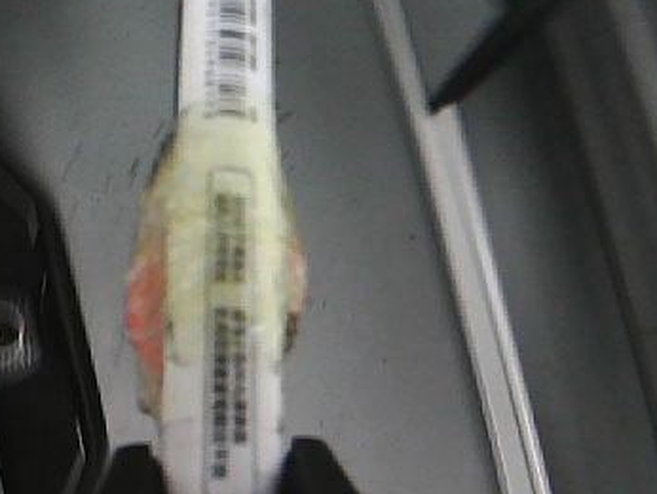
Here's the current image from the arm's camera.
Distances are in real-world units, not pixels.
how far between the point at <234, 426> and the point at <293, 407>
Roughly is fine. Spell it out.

Nine hundred fifty-seven millimetres

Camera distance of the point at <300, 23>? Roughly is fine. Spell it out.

One thousand one hundred two millimetres

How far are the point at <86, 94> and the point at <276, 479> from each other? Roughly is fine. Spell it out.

One thousand twenty-two millimetres

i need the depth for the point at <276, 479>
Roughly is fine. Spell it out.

One hundred two millimetres

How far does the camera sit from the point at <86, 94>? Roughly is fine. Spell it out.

One thousand sixty-four millimetres

